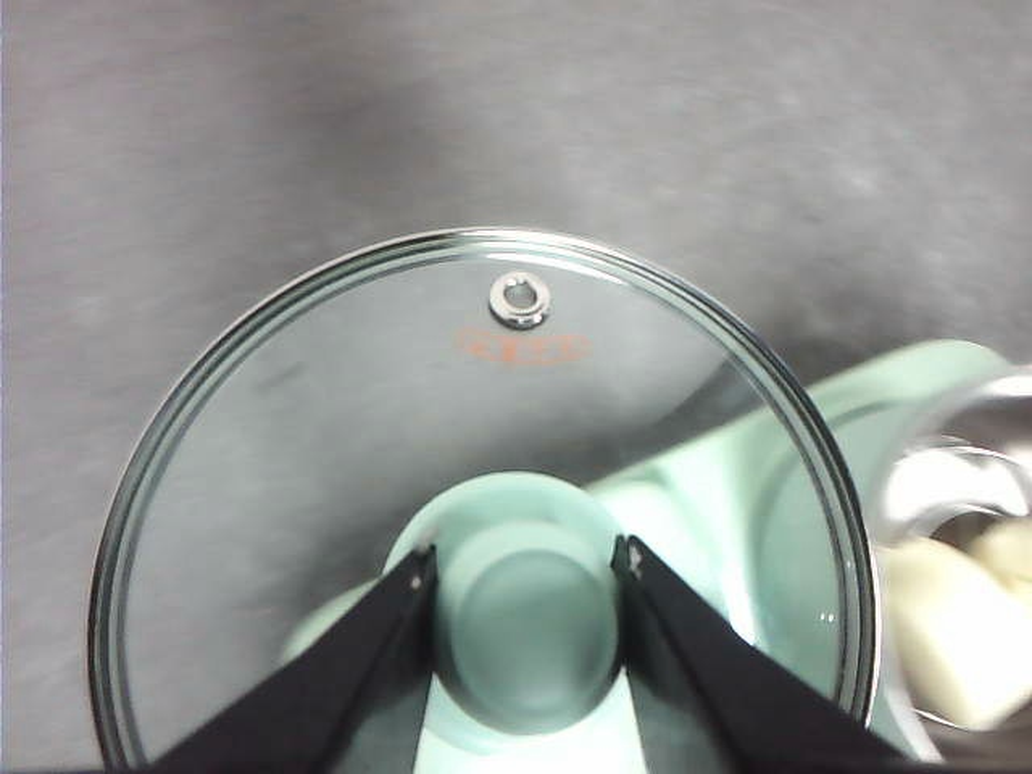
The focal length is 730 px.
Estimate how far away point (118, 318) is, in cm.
35.3
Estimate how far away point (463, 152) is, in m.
0.391
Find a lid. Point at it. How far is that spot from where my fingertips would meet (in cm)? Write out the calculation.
Where the fingertips would meet: pixel (533, 563), depth: about 12.3 cm
Lid: pixel (428, 363), depth: about 16.2 cm
Forward = object depth - fingertip depth = 16.2 - 12.3 = 3.9 cm
Right of the fingertips: about -2.3 cm
Down from the fingertips: about -3.5 cm
Total distance = sqrt(forward^2 + right^2 + down^2) = sqrt(3.9^2 + (-2.3)^2 + (-3.5)^2) = 5.7 cm
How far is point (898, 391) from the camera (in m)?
0.339
